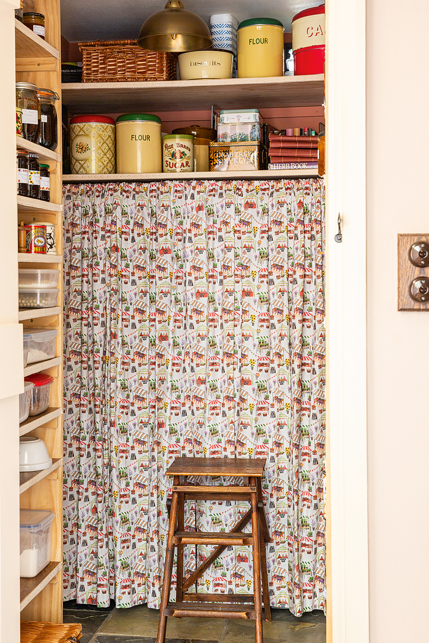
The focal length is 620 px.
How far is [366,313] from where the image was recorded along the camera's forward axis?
1053mm

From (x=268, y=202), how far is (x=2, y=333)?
1.71 metres

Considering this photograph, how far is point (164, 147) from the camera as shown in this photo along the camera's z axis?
294 centimetres

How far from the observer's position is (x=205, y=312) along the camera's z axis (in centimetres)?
293

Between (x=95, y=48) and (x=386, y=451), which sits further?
(x=95, y=48)

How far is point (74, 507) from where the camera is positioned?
303 cm

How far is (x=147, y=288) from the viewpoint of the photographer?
2.95 metres

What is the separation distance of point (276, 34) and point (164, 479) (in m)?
2.12

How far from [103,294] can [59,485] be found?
957 mm

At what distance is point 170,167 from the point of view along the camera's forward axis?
2.92 metres

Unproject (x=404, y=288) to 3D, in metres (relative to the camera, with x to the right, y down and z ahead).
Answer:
(0.32, -0.06, 1.04)

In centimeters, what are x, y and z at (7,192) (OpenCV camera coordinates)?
(-50, -31, 149)

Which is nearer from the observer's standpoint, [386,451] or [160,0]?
[386,451]

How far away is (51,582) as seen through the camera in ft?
7.75

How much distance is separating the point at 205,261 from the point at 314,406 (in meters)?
0.85

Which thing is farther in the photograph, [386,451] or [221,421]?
[221,421]

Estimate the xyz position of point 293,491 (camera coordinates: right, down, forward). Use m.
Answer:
(0.37, 0.79, 2.89)

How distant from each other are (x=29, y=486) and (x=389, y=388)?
144 centimetres

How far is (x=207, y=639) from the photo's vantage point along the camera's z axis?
2.78m

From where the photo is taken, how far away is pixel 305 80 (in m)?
2.67

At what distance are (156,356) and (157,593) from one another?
1121mm
